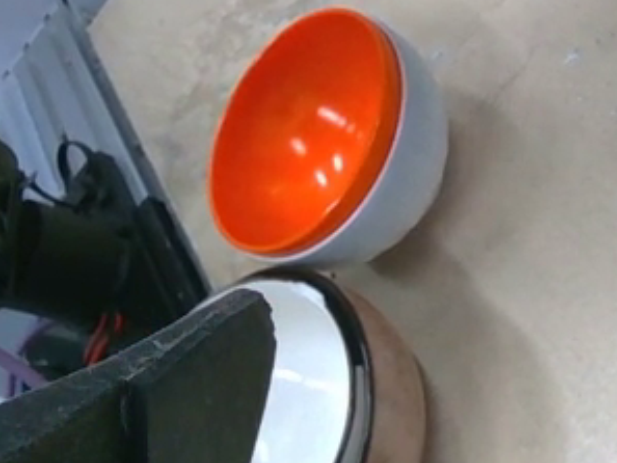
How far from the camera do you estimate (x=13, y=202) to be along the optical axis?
52.4 centimetres

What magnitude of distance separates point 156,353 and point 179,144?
1.617 ft

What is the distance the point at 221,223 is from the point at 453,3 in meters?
0.162

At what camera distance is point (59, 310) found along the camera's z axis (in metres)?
0.546

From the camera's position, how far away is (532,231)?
377 mm

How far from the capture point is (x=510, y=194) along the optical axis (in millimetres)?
392

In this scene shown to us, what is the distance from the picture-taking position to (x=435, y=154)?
1.260 ft

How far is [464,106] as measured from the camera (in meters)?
0.430

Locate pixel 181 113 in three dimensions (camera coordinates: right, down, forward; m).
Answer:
(-0.076, -0.076, 0.616)

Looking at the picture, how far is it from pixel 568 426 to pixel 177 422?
251 millimetres

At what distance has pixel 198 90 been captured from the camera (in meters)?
0.608

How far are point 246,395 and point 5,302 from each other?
0.404 metres

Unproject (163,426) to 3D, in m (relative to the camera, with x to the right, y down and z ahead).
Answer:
(-0.016, 0.023, 0.114)

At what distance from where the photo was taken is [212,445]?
0.428ft

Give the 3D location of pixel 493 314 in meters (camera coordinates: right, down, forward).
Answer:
(0.078, 0.036, 0.380)

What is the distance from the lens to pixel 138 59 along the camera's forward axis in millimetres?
679

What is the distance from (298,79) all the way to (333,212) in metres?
0.092
